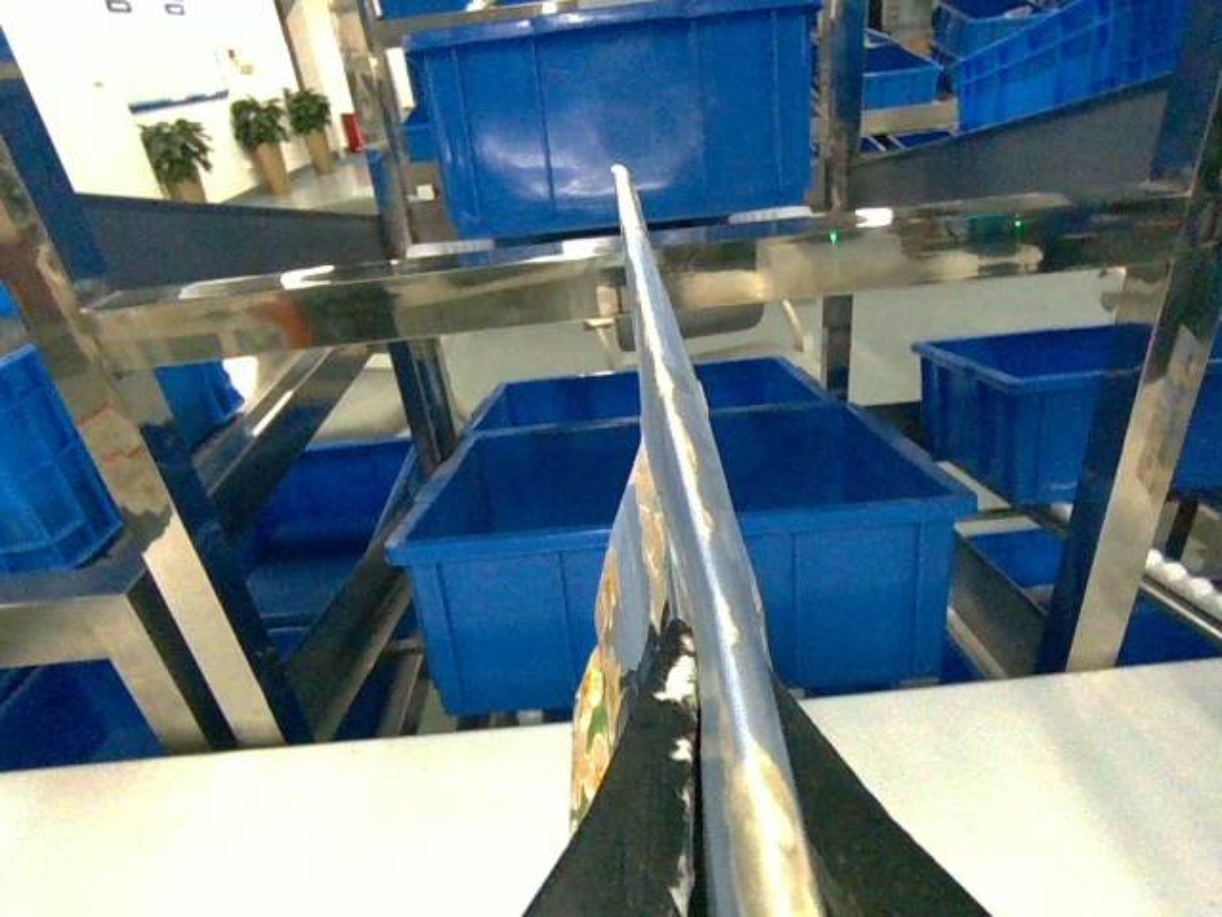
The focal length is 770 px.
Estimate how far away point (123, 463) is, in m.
0.483
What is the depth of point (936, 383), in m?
1.142
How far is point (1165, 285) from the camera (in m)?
0.437
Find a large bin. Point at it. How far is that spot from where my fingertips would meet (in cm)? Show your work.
Where the fingertips would meet: at (697, 652), depth: about 10.0 cm
Large bin: at (680, 90), depth: about 65.7 cm
Ahead = object depth - fingertip depth = 65.7 - 10.0 = 55.7 cm
Right of the fingertips: about 3.4 cm
Down from the fingertips: about -35.4 cm
Straight-line distance = sqrt(ahead^2 + right^2 + down^2) = sqrt(55.7^2 + 3.4^2 + (-35.4)^2) = 66.1 cm
